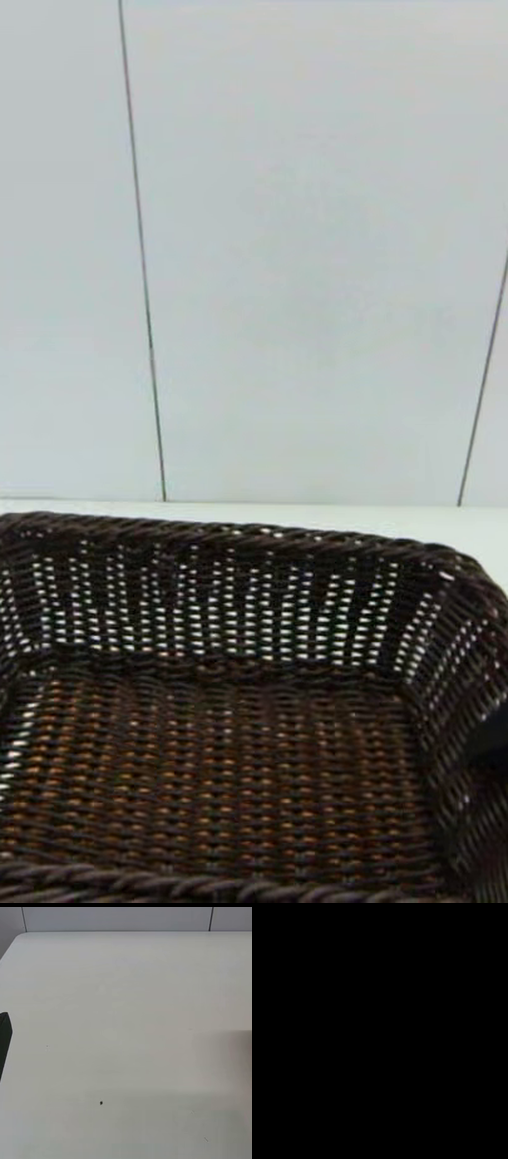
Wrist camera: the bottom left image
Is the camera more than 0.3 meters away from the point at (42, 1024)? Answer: yes
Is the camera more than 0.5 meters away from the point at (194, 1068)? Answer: no
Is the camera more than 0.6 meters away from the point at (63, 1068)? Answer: no
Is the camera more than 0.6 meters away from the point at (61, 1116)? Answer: no
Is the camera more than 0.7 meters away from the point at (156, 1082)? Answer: no
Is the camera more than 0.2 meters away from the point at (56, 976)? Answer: yes
